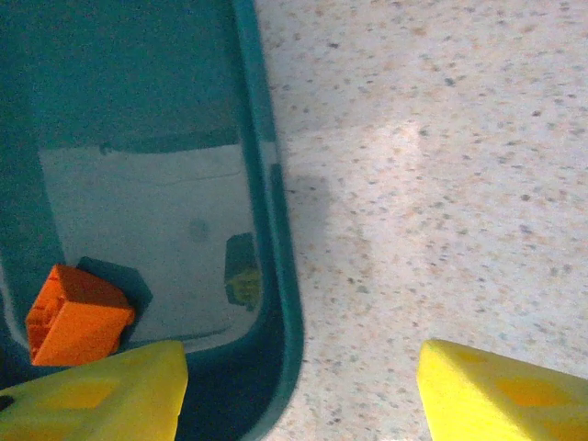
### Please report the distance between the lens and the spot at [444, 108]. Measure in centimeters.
17.0

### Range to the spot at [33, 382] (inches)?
2.7

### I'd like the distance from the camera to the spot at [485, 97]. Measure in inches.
6.7

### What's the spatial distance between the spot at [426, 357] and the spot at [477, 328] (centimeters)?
11.1

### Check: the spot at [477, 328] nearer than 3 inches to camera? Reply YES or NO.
NO

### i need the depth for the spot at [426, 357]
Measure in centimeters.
8.7

